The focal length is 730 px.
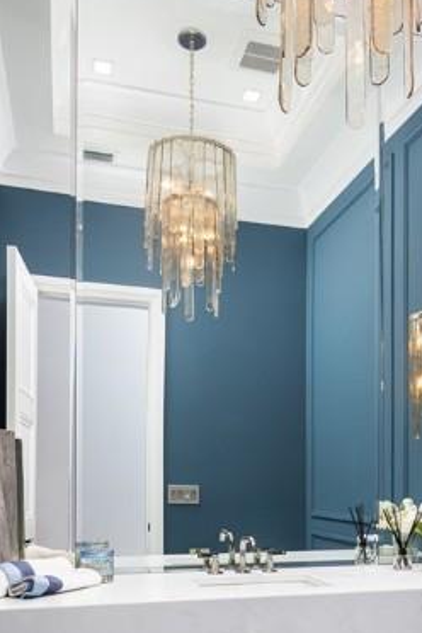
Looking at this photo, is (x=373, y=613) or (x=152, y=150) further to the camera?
(x=152, y=150)

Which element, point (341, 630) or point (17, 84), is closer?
point (341, 630)

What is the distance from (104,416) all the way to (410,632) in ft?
3.73

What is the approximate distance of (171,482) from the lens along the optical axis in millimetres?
2350

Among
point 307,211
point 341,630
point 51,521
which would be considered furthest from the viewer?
point 307,211

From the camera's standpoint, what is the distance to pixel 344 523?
8.26 feet

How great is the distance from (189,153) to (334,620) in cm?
155

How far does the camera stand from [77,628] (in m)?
1.73

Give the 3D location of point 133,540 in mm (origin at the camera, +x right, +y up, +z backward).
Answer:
(-248, -717, -2288)

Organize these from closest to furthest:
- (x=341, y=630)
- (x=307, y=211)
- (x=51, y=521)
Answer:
(x=341, y=630)
(x=51, y=521)
(x=307, y=211)

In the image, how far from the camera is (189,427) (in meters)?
2.41

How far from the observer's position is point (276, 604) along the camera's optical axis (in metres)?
1.85

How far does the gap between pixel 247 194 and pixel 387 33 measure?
99cm

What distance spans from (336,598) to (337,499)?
0.65 metres

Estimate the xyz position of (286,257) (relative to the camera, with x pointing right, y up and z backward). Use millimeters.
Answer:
(269, 199, -2596)

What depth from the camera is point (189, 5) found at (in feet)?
8.46

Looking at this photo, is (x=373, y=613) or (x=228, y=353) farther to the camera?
(x=228, y=353)

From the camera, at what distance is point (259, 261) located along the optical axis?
256cm

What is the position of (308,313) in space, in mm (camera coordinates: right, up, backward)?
(353, 4, -2620)

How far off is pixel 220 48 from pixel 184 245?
2.22 feet

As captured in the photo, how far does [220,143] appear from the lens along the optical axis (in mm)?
2556

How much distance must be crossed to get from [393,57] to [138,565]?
2.12m

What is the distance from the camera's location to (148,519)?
232 cm
